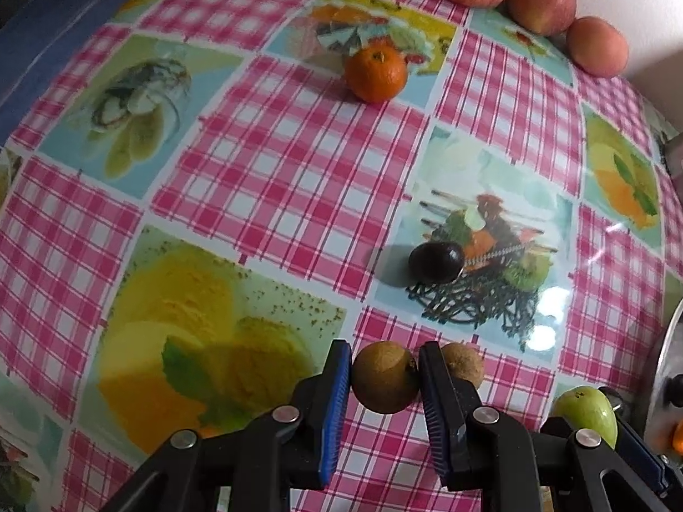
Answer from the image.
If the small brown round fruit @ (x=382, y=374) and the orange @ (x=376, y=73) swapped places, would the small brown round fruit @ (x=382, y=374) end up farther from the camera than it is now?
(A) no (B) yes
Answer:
B
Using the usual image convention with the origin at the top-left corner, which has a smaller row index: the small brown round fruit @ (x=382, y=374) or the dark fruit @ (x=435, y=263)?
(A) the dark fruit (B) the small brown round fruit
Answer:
A
